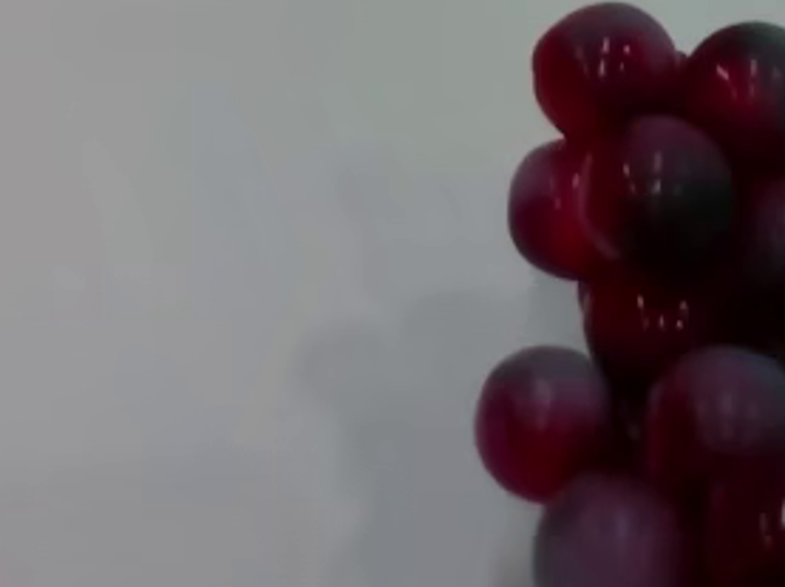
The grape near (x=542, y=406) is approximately 1.9 cm in width.
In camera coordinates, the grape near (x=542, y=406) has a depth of 22.1 cm.
